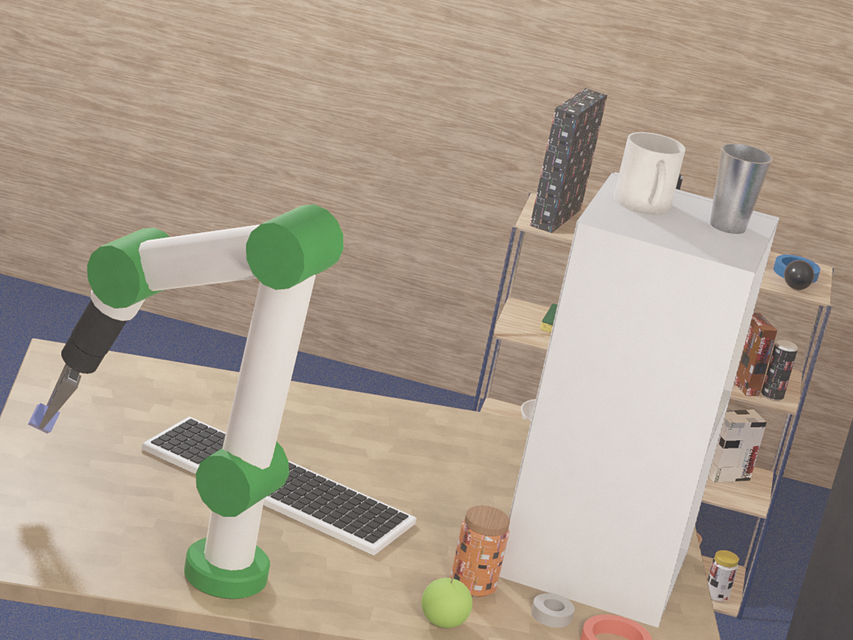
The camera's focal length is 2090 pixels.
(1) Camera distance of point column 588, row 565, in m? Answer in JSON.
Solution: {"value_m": 3.1}
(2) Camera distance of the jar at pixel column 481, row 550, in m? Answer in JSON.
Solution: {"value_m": 3.1}
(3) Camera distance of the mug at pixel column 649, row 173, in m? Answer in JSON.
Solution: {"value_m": 3.0}
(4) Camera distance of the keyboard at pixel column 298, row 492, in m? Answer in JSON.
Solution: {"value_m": 3.2}
